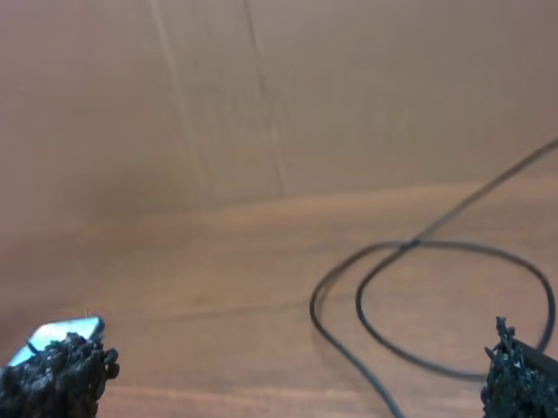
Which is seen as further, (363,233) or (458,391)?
(363,233)

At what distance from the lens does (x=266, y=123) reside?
0.61m

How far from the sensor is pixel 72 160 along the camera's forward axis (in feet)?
2.38

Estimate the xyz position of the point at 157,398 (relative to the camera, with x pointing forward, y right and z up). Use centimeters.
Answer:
(33.4, -9.9, -15.7)

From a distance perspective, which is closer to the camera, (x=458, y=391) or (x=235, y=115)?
(x=458, y=391)

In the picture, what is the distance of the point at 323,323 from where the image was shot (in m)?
0.37

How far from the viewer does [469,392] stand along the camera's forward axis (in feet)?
0.90

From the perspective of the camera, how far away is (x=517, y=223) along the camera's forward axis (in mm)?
452

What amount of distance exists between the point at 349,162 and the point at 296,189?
97 mm

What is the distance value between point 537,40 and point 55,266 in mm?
730

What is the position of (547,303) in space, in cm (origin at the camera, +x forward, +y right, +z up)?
(33.2, 23.2, -8.2)

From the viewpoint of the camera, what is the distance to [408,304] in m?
0.37

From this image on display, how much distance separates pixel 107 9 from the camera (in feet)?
1.97

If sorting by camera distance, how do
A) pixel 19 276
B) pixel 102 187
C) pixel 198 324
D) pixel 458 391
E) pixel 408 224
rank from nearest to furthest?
pixel 458 391 → pixel 198 324 → pixel 408 224 → pixel 19 276 → pixel 102 187

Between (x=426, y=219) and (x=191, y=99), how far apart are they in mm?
391

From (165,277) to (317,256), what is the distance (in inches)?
7.56

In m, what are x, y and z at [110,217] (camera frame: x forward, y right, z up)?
(0.742, -0.303, -0.015)

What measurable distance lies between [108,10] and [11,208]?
0.45 meters

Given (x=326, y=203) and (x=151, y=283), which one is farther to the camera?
(x=326, y=203)

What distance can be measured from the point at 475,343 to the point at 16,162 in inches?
31.50

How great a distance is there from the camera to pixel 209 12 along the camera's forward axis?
0.57 meters

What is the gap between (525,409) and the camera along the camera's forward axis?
7.9 cm

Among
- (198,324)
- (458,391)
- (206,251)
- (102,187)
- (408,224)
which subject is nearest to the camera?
(458,391)
